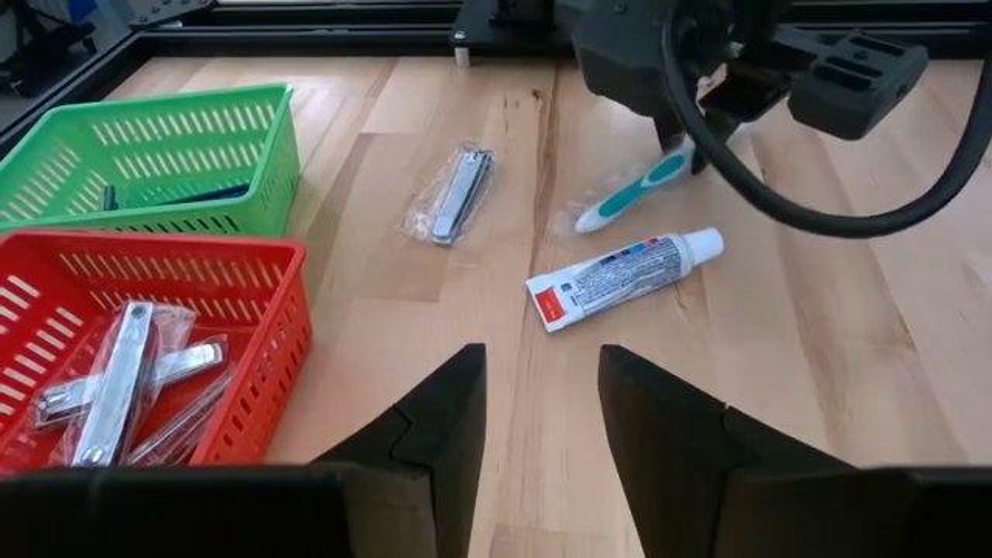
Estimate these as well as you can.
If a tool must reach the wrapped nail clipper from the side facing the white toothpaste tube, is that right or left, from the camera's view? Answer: right
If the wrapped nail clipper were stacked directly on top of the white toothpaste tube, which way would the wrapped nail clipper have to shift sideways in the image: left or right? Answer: right
